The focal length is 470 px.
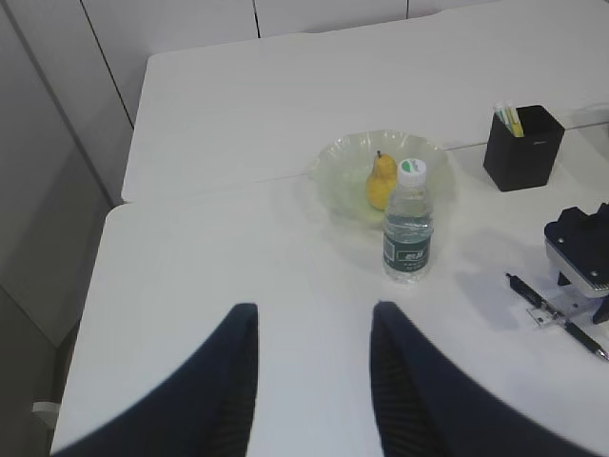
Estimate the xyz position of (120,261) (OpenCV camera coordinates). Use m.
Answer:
(-0.275, 0.072, 0.701)

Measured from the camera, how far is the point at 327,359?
0.55 meters

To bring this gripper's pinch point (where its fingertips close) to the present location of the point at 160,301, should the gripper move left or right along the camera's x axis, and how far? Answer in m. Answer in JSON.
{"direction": "left", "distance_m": 0.199}

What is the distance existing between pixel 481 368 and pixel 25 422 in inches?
45.03

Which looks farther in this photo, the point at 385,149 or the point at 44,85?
the point at 44,85

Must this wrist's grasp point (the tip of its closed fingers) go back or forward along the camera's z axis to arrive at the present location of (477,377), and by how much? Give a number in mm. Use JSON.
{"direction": "forward", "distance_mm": 398}

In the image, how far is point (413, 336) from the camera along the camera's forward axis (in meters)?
0.10

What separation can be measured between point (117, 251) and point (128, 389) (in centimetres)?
23.7

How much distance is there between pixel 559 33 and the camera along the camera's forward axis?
3.612ft

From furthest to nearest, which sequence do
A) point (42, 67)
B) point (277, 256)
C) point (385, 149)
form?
point (42, 67) > point (385, 149) > point (277, 256)

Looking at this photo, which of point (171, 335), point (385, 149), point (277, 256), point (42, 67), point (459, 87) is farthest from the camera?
point (42, 67)

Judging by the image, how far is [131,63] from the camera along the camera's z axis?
49.12 inches

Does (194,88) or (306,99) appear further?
(194,88)

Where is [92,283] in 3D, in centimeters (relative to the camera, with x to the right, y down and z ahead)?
(-30.4, 10.0, 67.5)

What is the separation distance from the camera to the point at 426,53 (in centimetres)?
109.5

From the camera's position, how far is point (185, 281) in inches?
26.01

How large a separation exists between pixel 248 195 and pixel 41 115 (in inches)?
30.03

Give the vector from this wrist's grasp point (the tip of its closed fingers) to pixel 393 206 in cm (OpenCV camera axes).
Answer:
(10.1, -4.0, 42.7)

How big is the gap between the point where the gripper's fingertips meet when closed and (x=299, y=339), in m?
0.47

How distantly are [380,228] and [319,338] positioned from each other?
0.20 metres

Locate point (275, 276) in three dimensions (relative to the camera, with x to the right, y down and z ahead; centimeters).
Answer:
(-4.1, 8.8, 65.1)

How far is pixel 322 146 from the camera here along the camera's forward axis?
0.87 metres

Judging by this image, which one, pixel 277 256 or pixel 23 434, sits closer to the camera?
pixel 277 256

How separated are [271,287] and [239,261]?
0.234ft

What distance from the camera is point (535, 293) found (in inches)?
22.79

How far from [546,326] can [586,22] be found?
912 millimetres

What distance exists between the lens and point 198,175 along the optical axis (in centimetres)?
83.9
